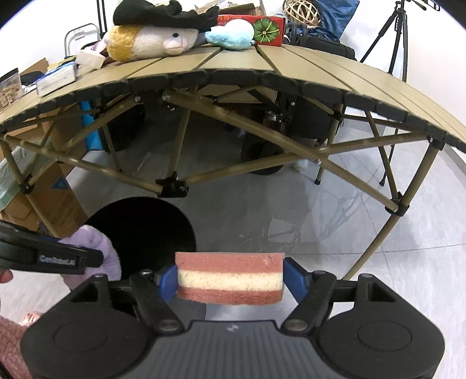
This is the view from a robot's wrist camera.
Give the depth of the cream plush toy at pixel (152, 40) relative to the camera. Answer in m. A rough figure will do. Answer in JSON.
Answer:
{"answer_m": 0.18}
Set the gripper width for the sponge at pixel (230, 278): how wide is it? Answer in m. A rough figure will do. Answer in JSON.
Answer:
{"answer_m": 0.03}
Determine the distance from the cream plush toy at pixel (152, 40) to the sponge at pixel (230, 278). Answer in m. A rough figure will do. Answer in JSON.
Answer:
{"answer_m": 0.26}
